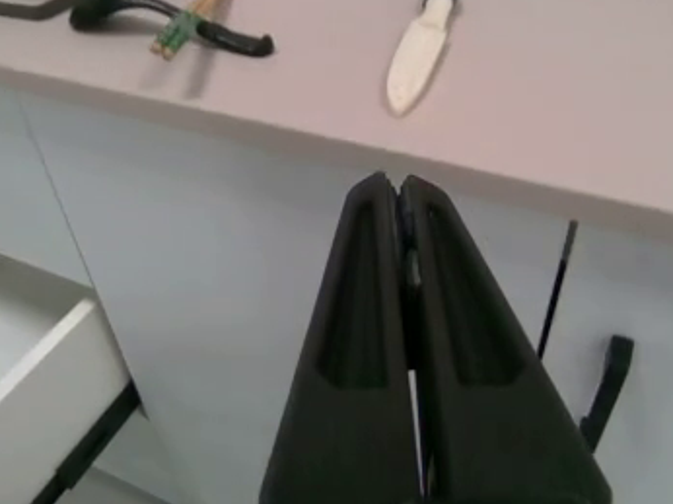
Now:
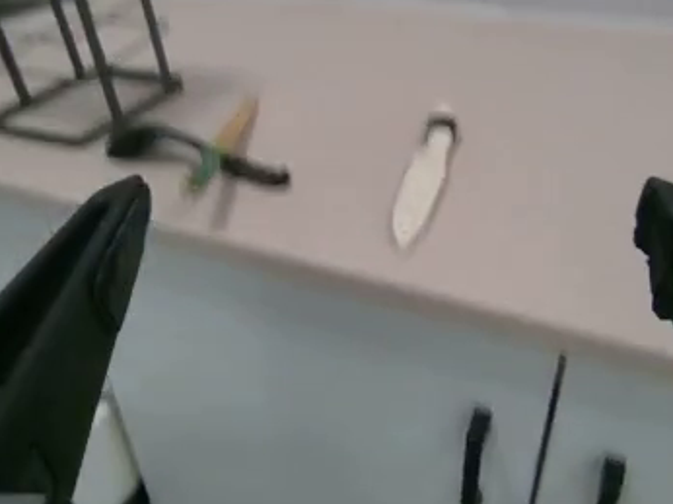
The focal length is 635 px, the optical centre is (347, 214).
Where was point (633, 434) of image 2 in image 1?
[646, 311]
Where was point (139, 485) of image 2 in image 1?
[128, 385]
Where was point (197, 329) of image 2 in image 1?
[177, 214]
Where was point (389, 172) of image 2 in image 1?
[384, 40]
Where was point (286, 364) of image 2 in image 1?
[274, 248]
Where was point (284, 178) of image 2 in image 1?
[268, 47]
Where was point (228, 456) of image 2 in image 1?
[217, 350]
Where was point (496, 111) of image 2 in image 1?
out of view
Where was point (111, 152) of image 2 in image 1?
[77, 24]
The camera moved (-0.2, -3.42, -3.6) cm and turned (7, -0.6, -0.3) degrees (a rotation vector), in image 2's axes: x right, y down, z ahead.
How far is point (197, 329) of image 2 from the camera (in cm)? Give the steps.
In image 1: (177, 214)
Lens distortion: small
Without the rotation = (177, 214) rotated by (-7, 0.6, 0.3) degrees = (183, 291)
Shift in y = 291 - 329 = -38 px
Pixels from centre = 291 - 214 = 77 px
Depth = (focal length * move down - pixels from centre * move ahead) / shift = (635 * (-3.42) - 77 * (-3.6)) / (-38) = (-2171.7 - (-277.2)) / (-38) = -1894.5 / (-38) = 49.9 cm
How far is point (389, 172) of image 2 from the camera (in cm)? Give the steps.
In image 1: (384, 40)
Lens distortion: small
Without the rotation = (384, 40) rotated by (-7, 0.6, 0.3) degrees = (390, 121)
Shift in y = 121 - 172 = -51 px
Pixels from centre = 121 - 214 = -93 px
Depth = (focal length * move down - pixels from centre * move ahead) / shift = (635 * (-3.42) - (-93) * (-3.6)) / (-51) = (-2171.7 - 334.8) / (-51) = -2506.5 / (-51) = 49.1 cm
